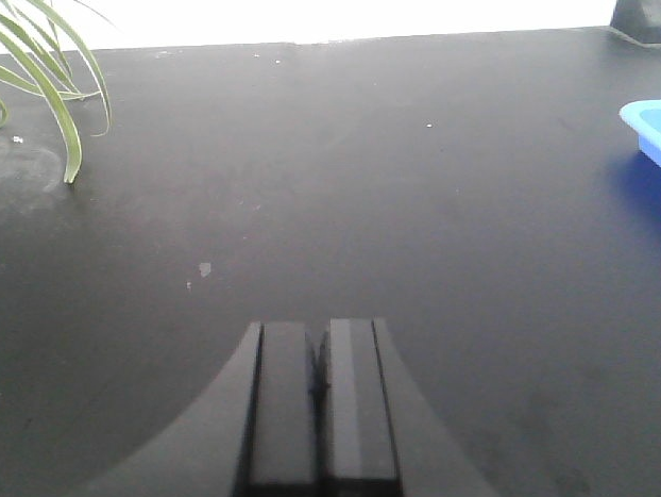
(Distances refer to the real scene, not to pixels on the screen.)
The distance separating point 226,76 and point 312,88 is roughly 4.6 inches.
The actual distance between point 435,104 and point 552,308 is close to 12.0 inches.
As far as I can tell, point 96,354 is 11.5 inches from the camera.
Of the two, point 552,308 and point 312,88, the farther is point 312,88.
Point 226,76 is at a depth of 25.1 inches.
